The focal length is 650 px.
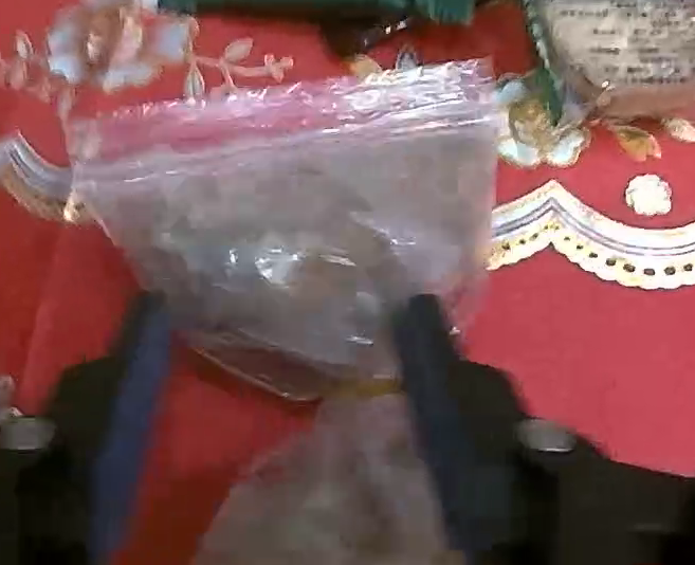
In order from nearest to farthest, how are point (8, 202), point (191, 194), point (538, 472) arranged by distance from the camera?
point (538, 472) < point (191, 194) < point (8, 202)

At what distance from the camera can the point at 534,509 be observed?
0.260 ft

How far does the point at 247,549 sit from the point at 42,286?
0.086m

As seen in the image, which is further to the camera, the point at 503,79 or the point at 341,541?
the point at 503,79

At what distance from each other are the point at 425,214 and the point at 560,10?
0.064 meters

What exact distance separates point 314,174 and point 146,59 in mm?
87

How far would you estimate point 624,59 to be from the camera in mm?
136

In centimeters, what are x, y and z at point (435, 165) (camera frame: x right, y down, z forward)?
(1.7, -2.2, 12.2)

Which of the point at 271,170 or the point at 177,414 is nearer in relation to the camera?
the point at 271,170

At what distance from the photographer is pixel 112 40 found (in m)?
0.178

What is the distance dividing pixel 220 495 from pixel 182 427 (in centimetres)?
1.9

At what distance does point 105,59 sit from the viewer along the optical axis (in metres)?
0.177

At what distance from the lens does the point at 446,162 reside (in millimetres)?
122

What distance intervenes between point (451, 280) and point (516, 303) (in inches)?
1.10

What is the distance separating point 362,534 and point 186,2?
15.3 centimetres

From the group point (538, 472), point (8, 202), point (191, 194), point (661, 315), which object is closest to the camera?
point (538, 472)

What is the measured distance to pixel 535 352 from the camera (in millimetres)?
146

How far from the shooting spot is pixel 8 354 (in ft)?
0.513

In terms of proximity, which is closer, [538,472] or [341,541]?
[538,472]

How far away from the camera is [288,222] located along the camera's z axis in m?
0.122

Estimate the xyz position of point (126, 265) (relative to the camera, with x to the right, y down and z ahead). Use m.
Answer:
(-0.056, -0.003, 0.160)

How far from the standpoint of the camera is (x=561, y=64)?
5.47 inches

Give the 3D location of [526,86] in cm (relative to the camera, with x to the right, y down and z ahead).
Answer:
(4.8, -5.0, 16.2)
